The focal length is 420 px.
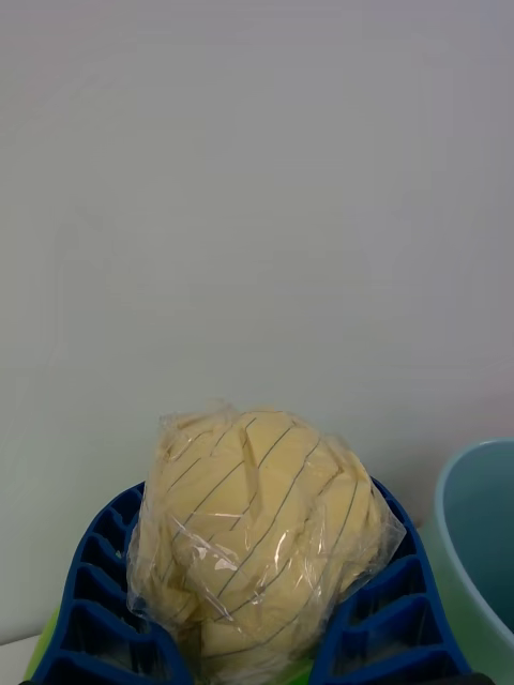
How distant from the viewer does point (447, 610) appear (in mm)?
219

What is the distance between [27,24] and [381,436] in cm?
36.1

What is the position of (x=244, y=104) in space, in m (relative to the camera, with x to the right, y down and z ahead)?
(-0.006, -0.133, 0.231)

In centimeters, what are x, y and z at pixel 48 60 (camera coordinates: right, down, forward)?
(-9.9, -13.7, 20.0)

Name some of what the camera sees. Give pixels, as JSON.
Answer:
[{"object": "trash", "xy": [258, 524]}]

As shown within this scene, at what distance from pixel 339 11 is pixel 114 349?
232 mm

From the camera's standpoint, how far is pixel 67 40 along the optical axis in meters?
0.198

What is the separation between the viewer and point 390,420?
36.3 cm

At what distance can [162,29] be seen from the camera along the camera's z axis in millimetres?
205

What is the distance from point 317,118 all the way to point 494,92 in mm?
117

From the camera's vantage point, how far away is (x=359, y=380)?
1.094 feet

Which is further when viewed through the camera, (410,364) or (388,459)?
(388,459)

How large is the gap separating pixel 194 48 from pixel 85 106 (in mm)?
63

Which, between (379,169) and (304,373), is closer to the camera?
(379,169)

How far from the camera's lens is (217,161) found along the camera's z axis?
0.794 feet

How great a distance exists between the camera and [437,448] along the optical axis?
1.306 feet

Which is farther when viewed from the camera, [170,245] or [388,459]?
[388,459]

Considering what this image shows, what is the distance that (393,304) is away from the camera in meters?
0.312
